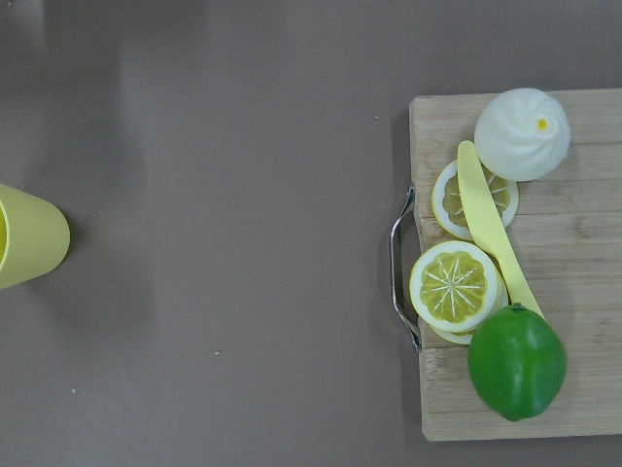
Which is the more distant of point (10, 284) and point (174, 223)? Use a full sentence. Seen from the camera, of point (10, 284) and point (174, 223) the further one is point (174, 223).
Camera distance of point (515, 31)? Use a full sentence. Point (515, 31) sits 0.328 m from the camera.
Depth of point (51, 215) from the viewer? Use a full sentence. Point (51, 215) has a depth from the camera of 0.307 m.
what is distance of point (347, 132) to the camera
Use a full sentence. The range from the camera to point (347, 132) is 0.329 m.
From where this photo was taken, how far away is point (529, 62)? Use a full sentence. Along the camera's viewing axis, point (529, 62) is 0.327 m out.
What depth does the camera see point (430, 123) at? Use a full sentence. From the lens, point (430, 123) is about 0.317 m away.
Q: distance between point (51, 215) and point (347, 132)? Use a full sentence. Taking depth into account, point (51, 215) and point (347, 132) are 0.213 m apart.
